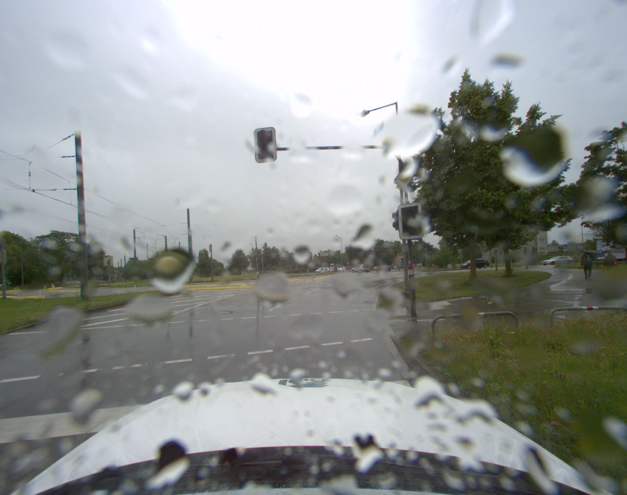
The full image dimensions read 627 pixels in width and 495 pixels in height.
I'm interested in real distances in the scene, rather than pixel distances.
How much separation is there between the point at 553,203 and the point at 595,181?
21158 mm

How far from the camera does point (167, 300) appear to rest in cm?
1392

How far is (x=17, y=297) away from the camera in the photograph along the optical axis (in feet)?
68.1

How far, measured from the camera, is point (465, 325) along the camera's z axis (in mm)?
5389

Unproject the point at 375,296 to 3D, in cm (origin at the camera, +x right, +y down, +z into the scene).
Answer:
(297, 238, 1435)

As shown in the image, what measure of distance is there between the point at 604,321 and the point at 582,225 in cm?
4327

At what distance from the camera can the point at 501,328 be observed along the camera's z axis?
16.3 ft

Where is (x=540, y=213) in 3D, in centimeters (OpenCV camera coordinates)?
(1581, -226, 2177)

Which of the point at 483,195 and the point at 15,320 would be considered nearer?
the point at 15,320

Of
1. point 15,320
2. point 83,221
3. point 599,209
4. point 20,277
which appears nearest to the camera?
point 15,320

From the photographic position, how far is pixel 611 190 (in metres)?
37.3

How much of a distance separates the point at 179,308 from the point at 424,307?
8.96 meters

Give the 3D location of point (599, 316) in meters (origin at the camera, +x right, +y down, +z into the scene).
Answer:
(5.19, 1.27, 5.60)

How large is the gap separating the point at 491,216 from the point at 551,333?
36.9 ft

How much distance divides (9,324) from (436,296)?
558 inches

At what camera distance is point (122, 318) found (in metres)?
9.04

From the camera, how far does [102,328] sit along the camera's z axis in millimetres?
7534

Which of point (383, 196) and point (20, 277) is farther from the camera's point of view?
point (20, 277)

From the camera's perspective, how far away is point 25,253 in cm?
6743

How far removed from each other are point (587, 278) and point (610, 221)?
1240 inches

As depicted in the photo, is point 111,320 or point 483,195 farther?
point 483,195

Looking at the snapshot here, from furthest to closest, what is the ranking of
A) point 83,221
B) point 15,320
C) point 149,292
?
point 149,292, point 83,221, point 15,320

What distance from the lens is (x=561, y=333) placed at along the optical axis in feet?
15.1
